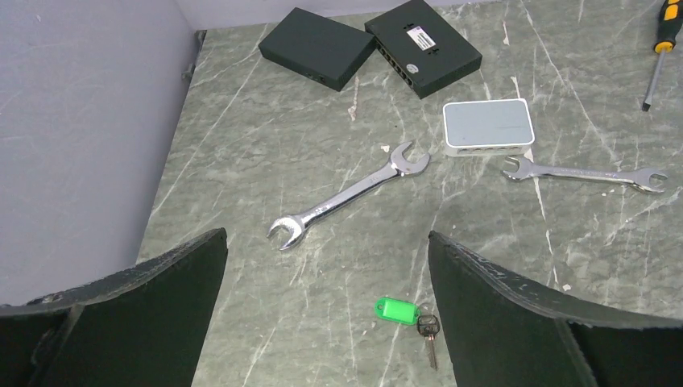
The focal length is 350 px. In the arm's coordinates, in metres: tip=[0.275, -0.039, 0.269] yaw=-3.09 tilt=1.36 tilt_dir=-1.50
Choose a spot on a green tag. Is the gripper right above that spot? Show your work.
Green tag: pixel (397, 310)
Going straight down, the gripper lands at: (364, 320)
Offset right in the picture ≈ 0.036 m
Offset up in the picture ≈ 0.008 m
Picture right, in the arm's axes = (cos(yaw), sin(yaw)) = (cos(-3.09), sin(-3.09)) = (-0.999, -0.052)
Picture up, in the arm's axes = (-sin(yaw), cos(yaw)) = (0.052, -0.999)
Move = offset right × picture right + offset up × picture up = 0.036 × (-0.999, -0.052) + 0.008 × (0.052, -0.999) = (-0.036, -0.010) m
Goal = tip + move = (0.275, -0.039) + (-0.036, -0.010) = (0.239, -0.049) m
Distance to move = √((-0.036)² + (-0.010)²) = 0.037 m
Lined up (within 0.02 m)? 0.037 ≥ 0.02, so no
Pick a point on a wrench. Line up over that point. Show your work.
Wrench: pixel (636, 177)
Going straight down, the gripper lands at: (364, 320)
Offset right in the picture ≈ 0.316 m
Offset up in the picture ≈ 0.147 m
Picture right, in the arm's axes = (cos(yaw), sin(yaw)) = (cos(-3.09), sin(-3.09)) = (-0.999, -0.052)
Picture up, in the arm's axes = (-sin(yaw), cos(yaw)) = (0.052, -0.999)
Move = offset right × picture right + offset up × picture up = 0.316 × (-0.999, -0.052) + 0.147 × (0.052, -0.999) = (-0.308, -0.163) m
Goal = tip + move = (0.275, -0.039) + (-0.308, -0.163) = (-0.033, -0.202) m
Distance to move = √((-0.308)² + (-0.163)²) = 0.348 m
Already lined up (within 0.02 m)? 0.348 ≥ 0.02, so no
